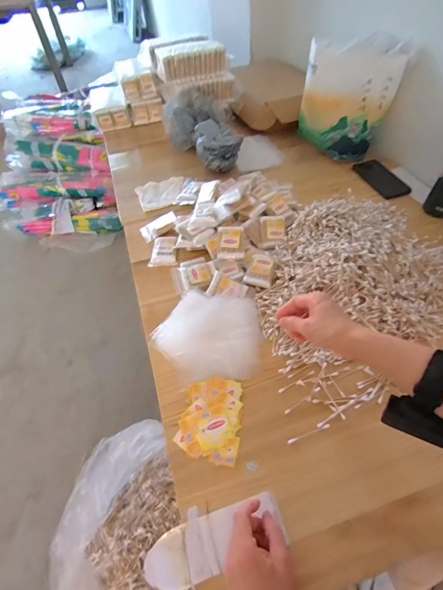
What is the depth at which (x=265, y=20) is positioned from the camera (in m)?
1.04

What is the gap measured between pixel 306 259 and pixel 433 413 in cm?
33.1

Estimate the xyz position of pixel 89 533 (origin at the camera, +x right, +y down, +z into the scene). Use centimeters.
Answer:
(-29.2, 52.8, 69.6)

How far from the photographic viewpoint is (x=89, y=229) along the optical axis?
1510 mm

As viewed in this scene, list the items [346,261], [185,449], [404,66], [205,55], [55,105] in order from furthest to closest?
1. [55,105]
2. [205,55]
3. [404,66]
4. [346,261]
5. [185,449]

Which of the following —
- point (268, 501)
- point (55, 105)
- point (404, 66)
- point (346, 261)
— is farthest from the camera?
point (55, 105)

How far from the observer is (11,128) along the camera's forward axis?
148.1 cm

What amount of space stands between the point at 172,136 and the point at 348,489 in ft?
3.28

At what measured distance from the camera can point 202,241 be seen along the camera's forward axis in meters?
0.67

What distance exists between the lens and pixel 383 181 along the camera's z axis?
2.477 ft

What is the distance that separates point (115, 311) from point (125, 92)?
29.48 inches

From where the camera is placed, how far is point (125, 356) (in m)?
1.14

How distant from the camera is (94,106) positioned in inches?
41.73

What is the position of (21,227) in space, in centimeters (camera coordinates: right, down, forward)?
(-96.6, -32.7, 152.2)

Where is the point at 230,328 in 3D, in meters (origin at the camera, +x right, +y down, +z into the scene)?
(0.015, 0.059, 0.552)

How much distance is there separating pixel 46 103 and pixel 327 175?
1461 millimetres

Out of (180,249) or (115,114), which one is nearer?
(180,249)

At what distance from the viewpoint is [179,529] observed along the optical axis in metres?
0.41

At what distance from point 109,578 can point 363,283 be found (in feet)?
2.66

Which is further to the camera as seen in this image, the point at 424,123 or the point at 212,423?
the point at 424,123

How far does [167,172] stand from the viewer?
1194mm

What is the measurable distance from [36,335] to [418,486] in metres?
1.22

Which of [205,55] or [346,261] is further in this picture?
[205,55]
